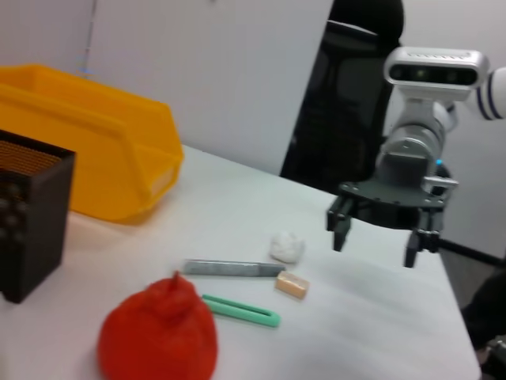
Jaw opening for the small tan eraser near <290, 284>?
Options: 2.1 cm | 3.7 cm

2.1 cm

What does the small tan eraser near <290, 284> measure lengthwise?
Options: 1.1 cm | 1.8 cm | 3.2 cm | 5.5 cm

3.2 cm

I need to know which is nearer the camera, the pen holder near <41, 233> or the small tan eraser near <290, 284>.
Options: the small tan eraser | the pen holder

the pen holder

